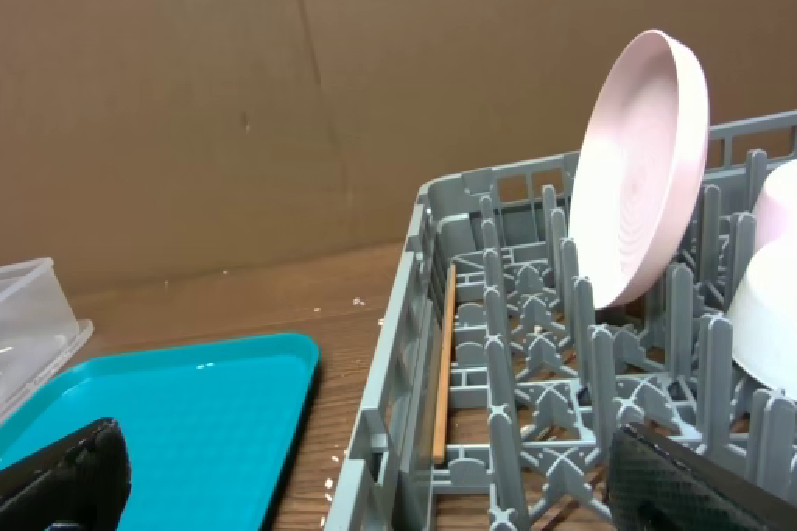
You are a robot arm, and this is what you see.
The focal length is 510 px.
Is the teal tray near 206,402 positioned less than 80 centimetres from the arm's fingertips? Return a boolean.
True
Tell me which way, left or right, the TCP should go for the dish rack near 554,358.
right
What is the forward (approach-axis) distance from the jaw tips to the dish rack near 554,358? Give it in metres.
0.218
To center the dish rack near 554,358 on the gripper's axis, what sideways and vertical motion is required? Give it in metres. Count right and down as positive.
[0.129, 0.133]
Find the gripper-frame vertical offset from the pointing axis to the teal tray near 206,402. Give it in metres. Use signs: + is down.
0.220
